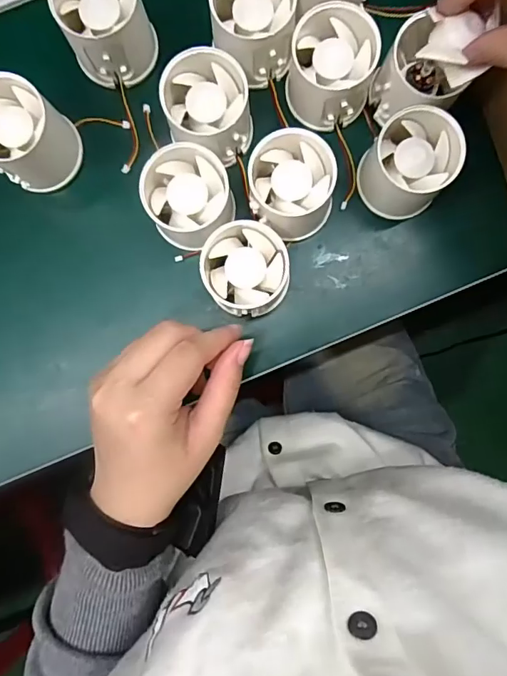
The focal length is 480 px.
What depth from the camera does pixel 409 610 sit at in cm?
20.9

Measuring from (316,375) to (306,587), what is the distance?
0.329 metres

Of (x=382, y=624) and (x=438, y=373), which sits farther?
(x=438, y=373)

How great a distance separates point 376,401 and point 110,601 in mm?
331

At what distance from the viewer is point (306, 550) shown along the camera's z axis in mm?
251

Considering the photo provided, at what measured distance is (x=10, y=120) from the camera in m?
0.297

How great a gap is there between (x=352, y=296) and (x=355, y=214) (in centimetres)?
5.6

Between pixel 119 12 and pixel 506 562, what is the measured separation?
0.367 meters

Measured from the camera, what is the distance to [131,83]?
1.071ft

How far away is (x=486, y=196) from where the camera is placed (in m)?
0.334

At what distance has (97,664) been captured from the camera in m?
0.271

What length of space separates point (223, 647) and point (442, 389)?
0.851 metres

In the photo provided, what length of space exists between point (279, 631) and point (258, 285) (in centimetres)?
18.2

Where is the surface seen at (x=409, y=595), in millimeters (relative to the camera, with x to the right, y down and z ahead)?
(71, 116, 214)

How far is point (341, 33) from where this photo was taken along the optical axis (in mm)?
293

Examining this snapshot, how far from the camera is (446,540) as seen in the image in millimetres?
233

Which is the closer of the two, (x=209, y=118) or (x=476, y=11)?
(x=476, y=11)

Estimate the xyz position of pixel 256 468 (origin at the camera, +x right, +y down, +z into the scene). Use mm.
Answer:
(3, 120, 442)

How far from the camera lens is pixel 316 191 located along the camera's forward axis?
0.292 metres

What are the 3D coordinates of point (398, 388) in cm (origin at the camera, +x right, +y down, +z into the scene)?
(15.5, 5.4, 51.2)

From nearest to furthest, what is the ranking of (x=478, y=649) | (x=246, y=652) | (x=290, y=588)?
1. (x=478, y=649)
2. (x=246, y=652)
3. (x=290, y=588)

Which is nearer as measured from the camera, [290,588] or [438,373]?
[290,588]

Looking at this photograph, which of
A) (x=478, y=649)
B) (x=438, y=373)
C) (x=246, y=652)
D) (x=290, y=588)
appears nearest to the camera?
(x=478, y=649)
